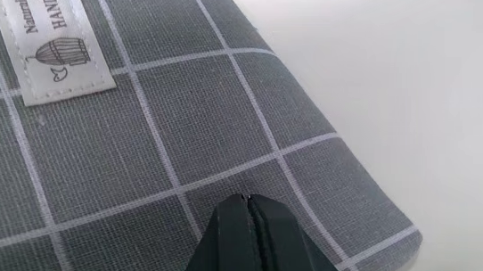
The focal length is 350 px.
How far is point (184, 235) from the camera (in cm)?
9.6
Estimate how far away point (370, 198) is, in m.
0.116
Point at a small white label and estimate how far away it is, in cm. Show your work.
Pixel: (59, 63)
Edge pixels: (6, 45), (86, 18)
Span in pixels = sqrt((86 - 6)^2 + (45 - 18)^2) = 84 px
Real span: about 2.6 cm
Distance from the camera = focal length * real span / span in pixels = 350 * 2.6 / 84 = 10.8 cm
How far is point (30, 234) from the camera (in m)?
0.085
